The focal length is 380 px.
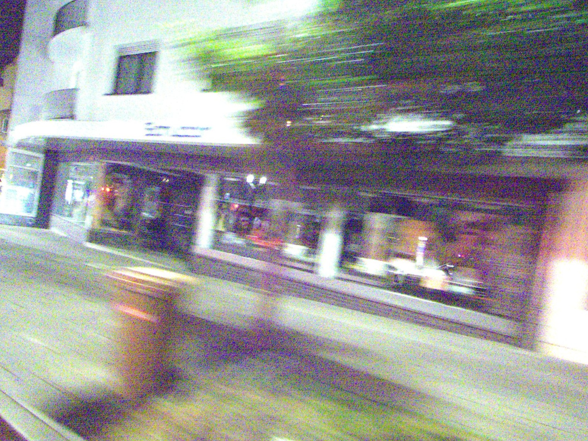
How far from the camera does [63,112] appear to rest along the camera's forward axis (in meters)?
12.2

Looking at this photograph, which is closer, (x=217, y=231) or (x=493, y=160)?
(x=493, y=160)

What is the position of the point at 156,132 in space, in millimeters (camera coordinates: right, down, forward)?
(-3169, -1942, 8644)

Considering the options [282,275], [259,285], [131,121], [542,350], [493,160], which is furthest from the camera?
[131,121]

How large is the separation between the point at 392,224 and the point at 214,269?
4286mm

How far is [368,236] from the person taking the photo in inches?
322

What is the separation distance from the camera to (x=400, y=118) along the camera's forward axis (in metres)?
1.51

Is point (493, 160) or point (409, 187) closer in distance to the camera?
point (493, 160)

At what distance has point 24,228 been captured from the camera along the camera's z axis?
1443 cm

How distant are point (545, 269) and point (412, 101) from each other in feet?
19.2

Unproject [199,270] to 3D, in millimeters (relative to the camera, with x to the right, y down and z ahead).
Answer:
(-2352, 1199, 9354)

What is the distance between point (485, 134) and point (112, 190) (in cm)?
1228

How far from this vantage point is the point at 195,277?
8925 millimetres

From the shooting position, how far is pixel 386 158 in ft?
5.92

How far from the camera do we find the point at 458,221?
7428 mm

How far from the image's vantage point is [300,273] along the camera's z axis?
8016 mm

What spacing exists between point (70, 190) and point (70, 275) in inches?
408

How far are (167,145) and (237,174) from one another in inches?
69.5

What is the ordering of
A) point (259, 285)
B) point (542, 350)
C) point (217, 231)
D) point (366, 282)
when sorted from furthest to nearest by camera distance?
1. point (217, 231)
2. point (259, 285)
3. point (366, 282)
4. point (542, 350)

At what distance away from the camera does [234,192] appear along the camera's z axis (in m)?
12.2

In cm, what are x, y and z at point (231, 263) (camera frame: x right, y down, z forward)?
(-147, 98, 885)

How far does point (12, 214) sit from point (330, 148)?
58.1 ft

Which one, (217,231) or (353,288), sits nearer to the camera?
(353,288)
